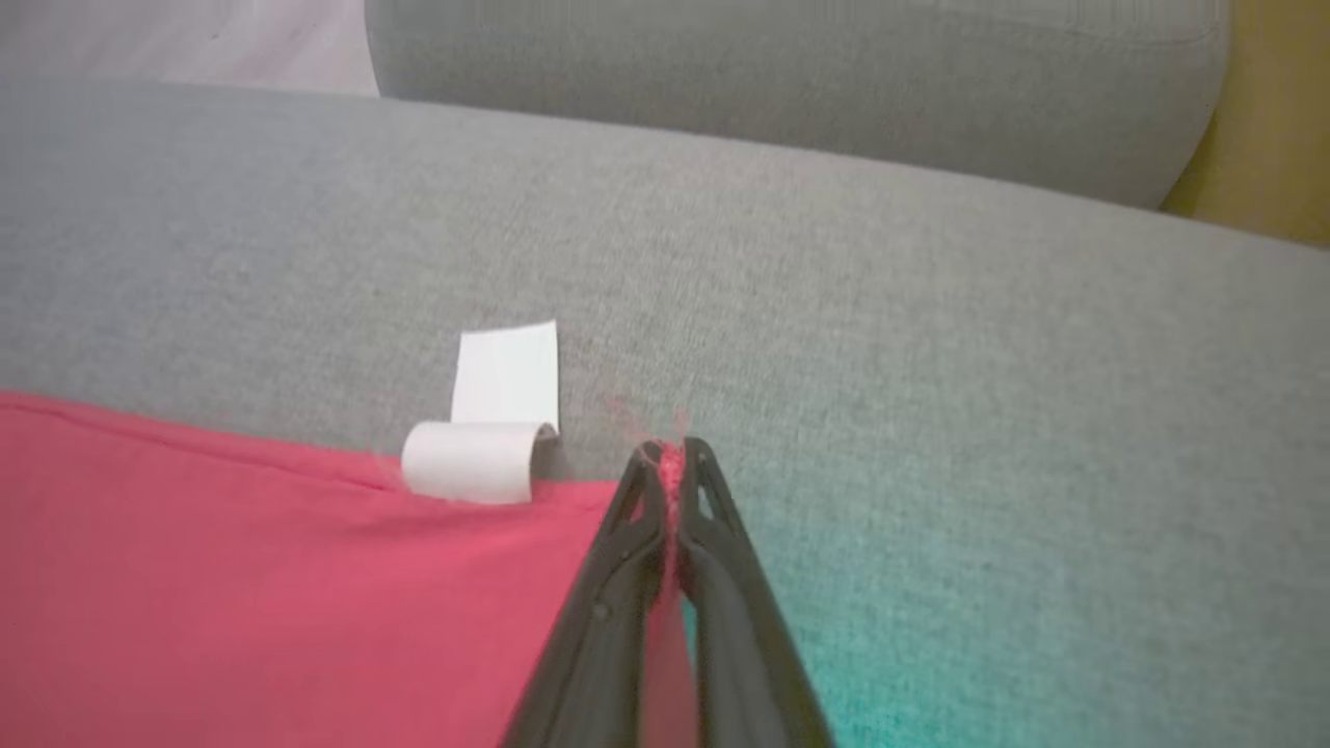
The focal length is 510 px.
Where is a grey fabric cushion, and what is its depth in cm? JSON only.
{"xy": [1036, 91], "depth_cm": 26.9}
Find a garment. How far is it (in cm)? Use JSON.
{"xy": [261, 600], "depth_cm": 9.9}
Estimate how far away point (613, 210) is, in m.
0.158
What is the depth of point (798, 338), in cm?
13.2
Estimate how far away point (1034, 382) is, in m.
0.126
